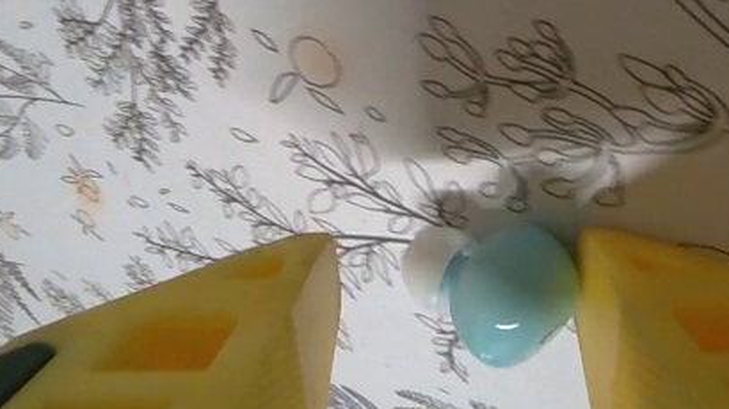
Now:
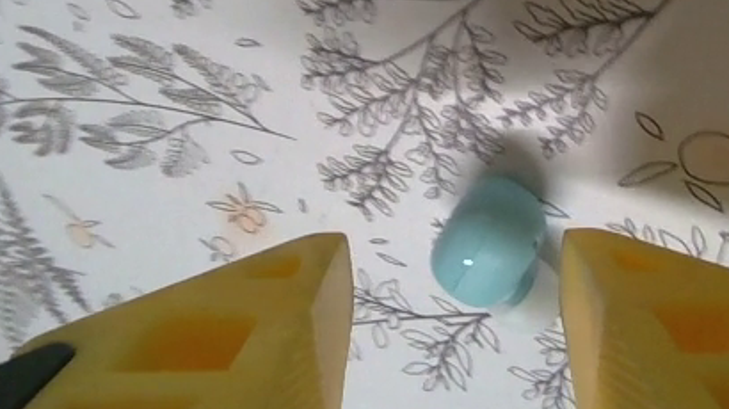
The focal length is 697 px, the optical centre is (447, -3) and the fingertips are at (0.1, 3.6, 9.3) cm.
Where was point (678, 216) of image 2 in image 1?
[318, 124]
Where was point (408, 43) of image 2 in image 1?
[105, 1]
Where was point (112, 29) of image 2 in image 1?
out of view
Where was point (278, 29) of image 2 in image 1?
[36, 8]
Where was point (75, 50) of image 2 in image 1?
out of view
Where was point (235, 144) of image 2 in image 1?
[55, 120]
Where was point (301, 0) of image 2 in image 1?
out of view
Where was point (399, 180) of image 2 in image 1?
[151, 129]
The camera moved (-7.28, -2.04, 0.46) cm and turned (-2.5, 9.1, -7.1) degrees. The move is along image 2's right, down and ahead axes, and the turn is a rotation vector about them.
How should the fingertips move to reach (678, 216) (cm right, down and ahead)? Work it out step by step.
Same point in image 1: (318, 124)
Lens distortion: small
Corrected for the turn = (318, 124) rotated by (2.5, -9.1, 7.1) degrees = (187, 73)
Parallax in x = 187 − 678 = -491 px
Pixels from centre = 187 − 447 = -260 px
Depth = (focal length × move right − pixels from centre × move ahead) / parallax = (697 × (-7.28) − (-260) × 0.46) / (-491) = (-5074.16 − (-119.6)) / (-491) = -4954.56 / (-491) = 10.1 cm
Right of the camera = (x − centre x) × depth / focal length = (678 − 447) × 10.1 / 697 = 3.3 cm
Down from the camera = (y − centre y) × depth / focal length = (216 − (-3)) × 10.1 / 697 = 3.2 cm
Offset = (right, down, depth) − fingertips = (3.3, 3.2, 10.1) − (0.1, 3.6, 9.3) = (3.2, -0.4, 0.8) cm
Between the fingers? maybe
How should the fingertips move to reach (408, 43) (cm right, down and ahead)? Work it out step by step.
Same point in image 1: (105, 1)
Lens distortion: small
Corrected for the turn = (105, 1) rotated by (2.5, -9.1, 7.1) degrees = (-42, -84)
Parallax in x = -42 − 408 = -450 px
Pixels from centre = -42 − 447 = -489 px
Depth = (focal length × move right − pixels from centre × move ahead) / parallax = (697 × (-7.28) − (-489) × 0.46) / (-450) = (-5074.16 − (-224.94)) / (-450) = -4849.22 / (-450) = 10.8 cm
Right of the camera = (x − centre x) × depth / focal length = (408 − 447) × 10.8 / 697 = -0.6 cm
Down from the camera = (y − centre y) × depth / focal length = (43 − (-3)) × 10.8 / 697 = 0.7 cm
Offset = (right, down, depth) − fingertips = (-0.6, 0.7, 10.8) − (0.1, 3.6, 9.3) = (-0.7, -2.9, 1.5) cm
Between the fingers? no
